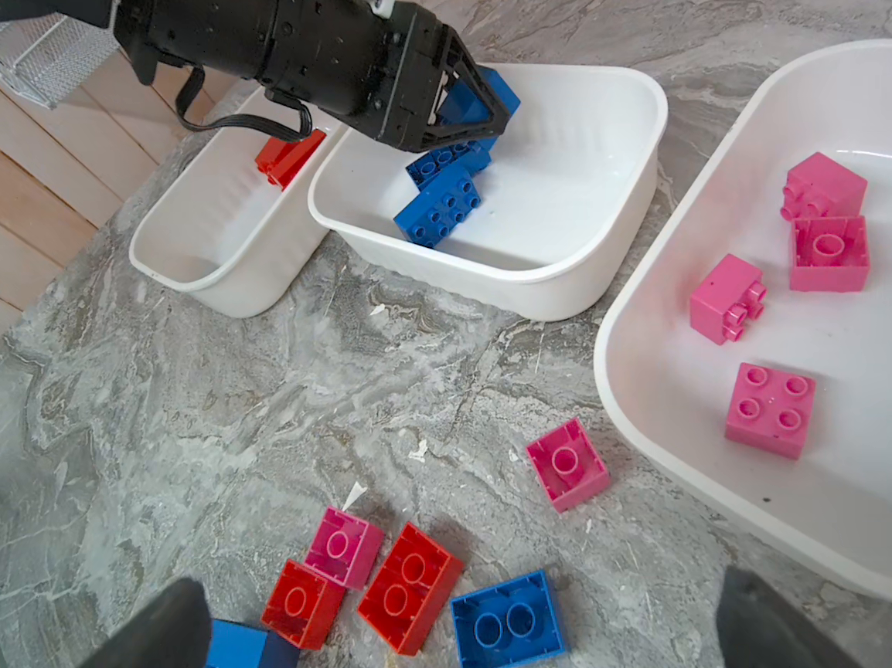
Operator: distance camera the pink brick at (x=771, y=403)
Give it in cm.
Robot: I'd say 24.4 centimetres.
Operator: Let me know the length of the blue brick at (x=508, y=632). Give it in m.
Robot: It comes to about 0.048 metres.
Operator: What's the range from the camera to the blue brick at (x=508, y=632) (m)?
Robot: It's 0.242 metres away.
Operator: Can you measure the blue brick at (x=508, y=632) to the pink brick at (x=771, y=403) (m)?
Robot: About 0.159 metres apart.
